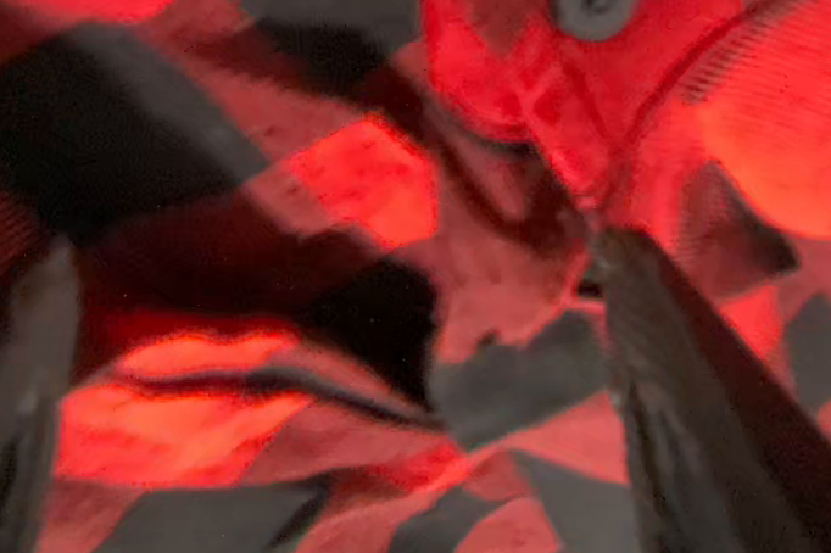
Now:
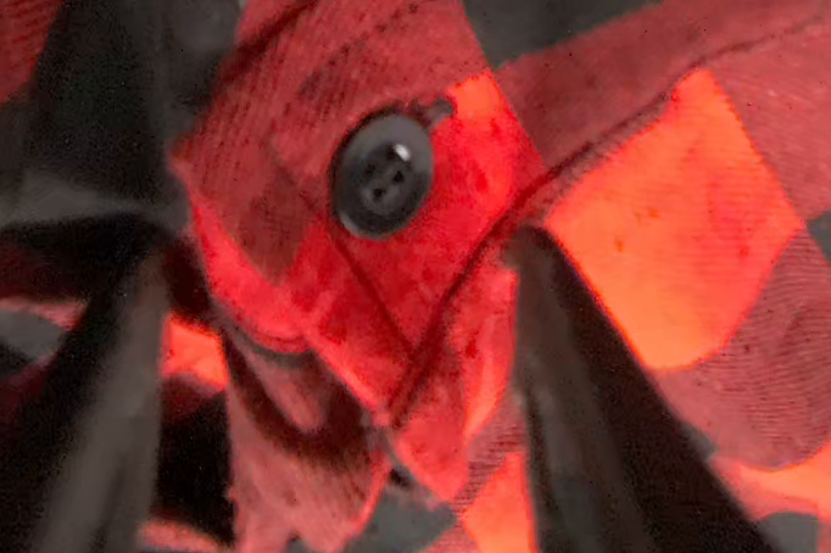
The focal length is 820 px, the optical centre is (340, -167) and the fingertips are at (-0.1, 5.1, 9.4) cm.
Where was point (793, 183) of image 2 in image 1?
out of view
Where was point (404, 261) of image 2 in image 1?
[610, 68]
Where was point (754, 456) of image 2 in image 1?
out of view
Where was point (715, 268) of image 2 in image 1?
out of view
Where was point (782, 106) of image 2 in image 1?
out of view
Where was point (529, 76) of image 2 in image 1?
out of view
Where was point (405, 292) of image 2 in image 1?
[609, 95]
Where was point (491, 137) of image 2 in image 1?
out of view
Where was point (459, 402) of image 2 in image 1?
[649, 214]
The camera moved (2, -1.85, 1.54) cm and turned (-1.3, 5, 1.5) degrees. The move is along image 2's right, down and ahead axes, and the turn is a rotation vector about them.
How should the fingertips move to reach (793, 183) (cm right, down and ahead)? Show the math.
In image 1: out of view, so can't triangulate
Depth by eye ≈ 10.8 cm
Right of the camera ≈ 6.0 cm
Down from the camera ≈ 4.3 cm
Offset = (right, down, depth) − fingertips = (6.0, 4.3, 10.8) − (-0.1, 5.1, 9.4) = (6.1, -0.8, 1.4) cm
If I closed now, would that point be between the fingertips? no
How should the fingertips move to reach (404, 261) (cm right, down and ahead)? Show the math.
In image 1: (610, 68)
Lens distortion: small
Without the rotation = (610, 68) rotated by (1.3, -5, -1.5) degrees = (537, 37)
Disparity in y = 37 − 261 = -224 px
Pixels from centre = 37 − (-167) = 204 px
Depth = (focal length × move down − pixels from centre × move ahead) ÷ disparity = (820 × (-1.85) − 204 × 1.54) ÷ (-224) = (-1517 − 314.16) ÷ (-224) = -1831.16 ÷ (-224) = 8.2 cm
Right of the camera ≈ 0.6 cm
Down from the camera ≈ 4.0 cm
Offset = (right, down, depth) − fingertips = (0.6, 4.0, 8.2) − (-0.1, 5.1, 9.4) = (0.7, -1.1, -1.2) cm
If I closed now, would that point be between the fingertips? maybe
